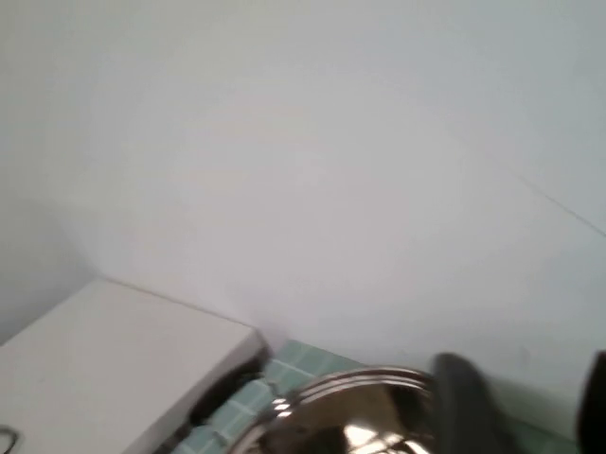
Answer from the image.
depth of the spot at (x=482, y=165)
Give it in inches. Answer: 16.2 inches.
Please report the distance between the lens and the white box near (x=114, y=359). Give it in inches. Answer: 35.9 inches.
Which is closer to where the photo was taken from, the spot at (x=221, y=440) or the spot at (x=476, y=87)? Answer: The spot at (x=476, y=87).
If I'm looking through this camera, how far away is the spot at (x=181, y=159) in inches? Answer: 26.6 inches.
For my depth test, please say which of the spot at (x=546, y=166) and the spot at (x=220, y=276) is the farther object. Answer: The spot at (x=220, y=276).
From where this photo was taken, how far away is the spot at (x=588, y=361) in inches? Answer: 18.0 inches.
